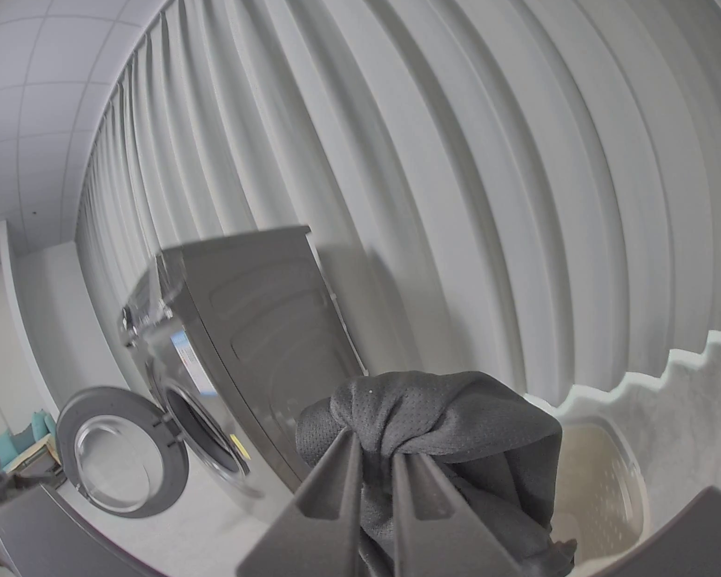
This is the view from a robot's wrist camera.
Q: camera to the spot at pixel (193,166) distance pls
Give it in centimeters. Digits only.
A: 98.5
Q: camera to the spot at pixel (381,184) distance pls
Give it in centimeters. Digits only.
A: 69.2
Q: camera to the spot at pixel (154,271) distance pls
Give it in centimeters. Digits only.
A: 31.3
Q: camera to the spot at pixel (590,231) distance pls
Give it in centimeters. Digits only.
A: 49.0
